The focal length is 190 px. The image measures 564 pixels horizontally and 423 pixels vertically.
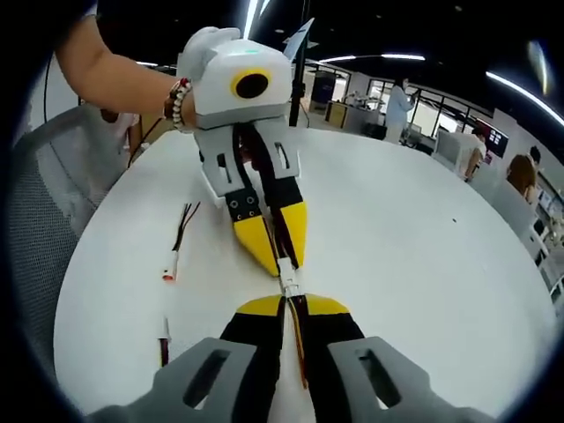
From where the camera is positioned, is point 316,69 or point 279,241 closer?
point 279,241

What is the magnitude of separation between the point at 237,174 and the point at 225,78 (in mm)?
71

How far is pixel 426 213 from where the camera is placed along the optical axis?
0.258 m

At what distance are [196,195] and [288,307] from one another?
6.67 inches

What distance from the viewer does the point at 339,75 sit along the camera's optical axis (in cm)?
473.1

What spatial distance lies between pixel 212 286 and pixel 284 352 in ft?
0.229

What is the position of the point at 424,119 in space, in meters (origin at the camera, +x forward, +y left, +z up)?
(4.142, -4.270, 3.007)

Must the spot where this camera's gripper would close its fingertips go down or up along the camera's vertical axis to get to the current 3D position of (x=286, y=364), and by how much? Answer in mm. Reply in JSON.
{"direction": "down", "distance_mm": 38}

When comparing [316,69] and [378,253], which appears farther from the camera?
[316,69]

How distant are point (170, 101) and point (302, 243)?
0.665 feet

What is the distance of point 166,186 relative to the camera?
0.216 meters

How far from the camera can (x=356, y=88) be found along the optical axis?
4.893 meters

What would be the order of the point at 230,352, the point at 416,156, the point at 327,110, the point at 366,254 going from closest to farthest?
the point at 230,352, the point at 366,254, the point at 416,156, the point at 327,110

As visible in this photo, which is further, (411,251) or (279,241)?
(411,251)

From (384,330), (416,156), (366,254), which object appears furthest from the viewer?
(416,156)

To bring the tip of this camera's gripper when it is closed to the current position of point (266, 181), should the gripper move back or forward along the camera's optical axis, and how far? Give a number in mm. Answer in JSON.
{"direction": "forward", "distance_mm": 22}

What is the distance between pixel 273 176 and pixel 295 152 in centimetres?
3.0

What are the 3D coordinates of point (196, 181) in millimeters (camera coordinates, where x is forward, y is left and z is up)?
(233, 129, 45)

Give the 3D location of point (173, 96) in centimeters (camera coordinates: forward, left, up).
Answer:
(14.2, 12.5, 12.8)

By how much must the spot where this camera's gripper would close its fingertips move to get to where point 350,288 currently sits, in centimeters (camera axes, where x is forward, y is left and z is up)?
(1.1, -3.9, -0.5)

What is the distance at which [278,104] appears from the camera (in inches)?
5.18

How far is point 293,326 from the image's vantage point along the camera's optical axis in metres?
0.114

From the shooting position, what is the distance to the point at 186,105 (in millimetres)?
143

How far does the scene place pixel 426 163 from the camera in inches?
23.37

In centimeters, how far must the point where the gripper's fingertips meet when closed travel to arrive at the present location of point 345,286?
3.8

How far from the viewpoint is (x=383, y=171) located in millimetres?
374
